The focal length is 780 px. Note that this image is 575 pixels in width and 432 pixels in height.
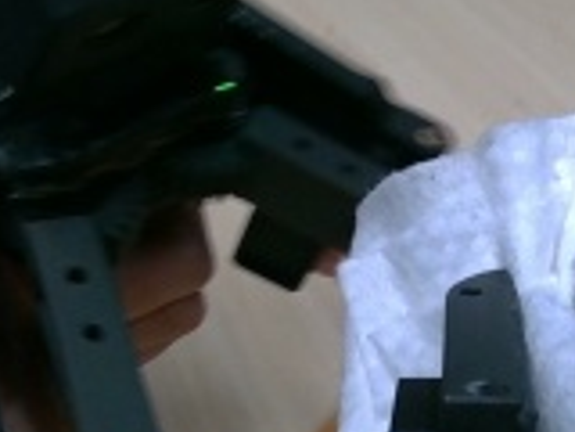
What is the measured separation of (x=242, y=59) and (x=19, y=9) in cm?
6.0

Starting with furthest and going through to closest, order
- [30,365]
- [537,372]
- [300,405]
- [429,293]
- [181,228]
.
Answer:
[300,405]
[181,228]
[30,365]
[429,293]
[537,372]

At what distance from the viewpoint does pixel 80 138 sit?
0.450ft

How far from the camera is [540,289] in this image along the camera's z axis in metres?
0.10

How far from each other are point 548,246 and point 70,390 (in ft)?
0.24

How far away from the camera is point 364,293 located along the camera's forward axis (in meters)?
0.11

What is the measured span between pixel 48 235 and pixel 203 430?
138 millimetres

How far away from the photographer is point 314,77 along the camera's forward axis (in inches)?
6.53

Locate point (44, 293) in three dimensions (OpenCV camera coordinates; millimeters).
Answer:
(-36, 12, 131)

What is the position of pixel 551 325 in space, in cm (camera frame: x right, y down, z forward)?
(3.1, 1.3, 8.9)

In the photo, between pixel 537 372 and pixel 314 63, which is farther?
pixel 314 63

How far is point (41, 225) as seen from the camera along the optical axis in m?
0.14

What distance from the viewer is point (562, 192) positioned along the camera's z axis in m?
0.12

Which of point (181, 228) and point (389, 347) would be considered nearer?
point (389, 347)

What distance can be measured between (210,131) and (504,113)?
0.884 ft

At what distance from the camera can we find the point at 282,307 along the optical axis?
11.62 inches

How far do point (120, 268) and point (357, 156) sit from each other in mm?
56

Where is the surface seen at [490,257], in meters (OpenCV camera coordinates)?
(0.030, 0.006, 0.112)

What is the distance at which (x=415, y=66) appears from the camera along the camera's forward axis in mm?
427

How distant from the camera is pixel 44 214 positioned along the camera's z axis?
138 mm

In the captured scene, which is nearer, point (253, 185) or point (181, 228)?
point (253, 185)

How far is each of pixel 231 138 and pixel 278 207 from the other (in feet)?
0.06

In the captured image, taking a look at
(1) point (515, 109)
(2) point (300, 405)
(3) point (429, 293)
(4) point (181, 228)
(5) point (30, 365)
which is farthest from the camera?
(1) point (515, 109)
